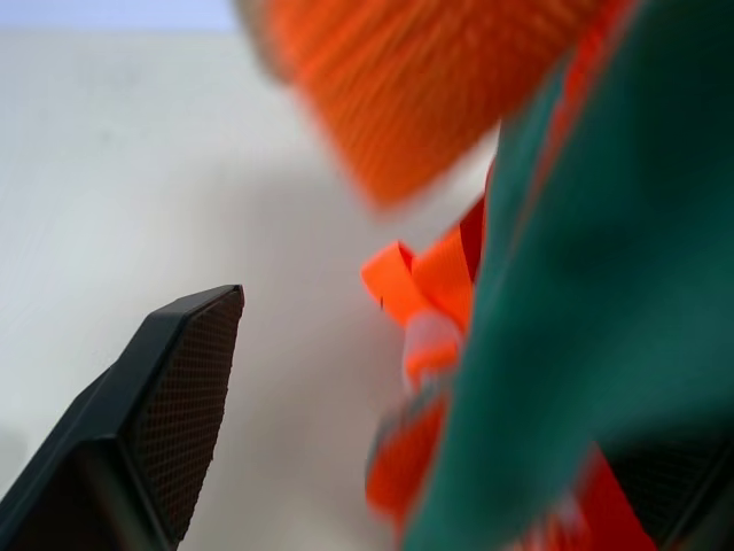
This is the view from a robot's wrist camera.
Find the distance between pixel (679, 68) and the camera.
Approximately 2.0 inches.

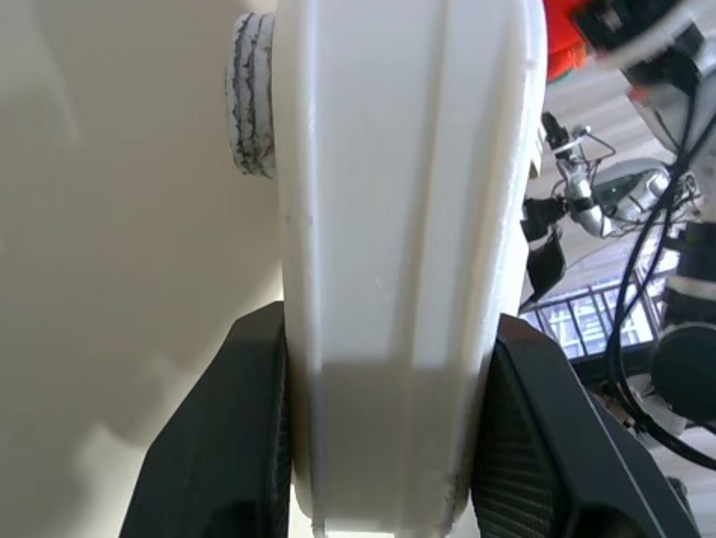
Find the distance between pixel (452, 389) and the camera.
Approximately 2.8 inches.

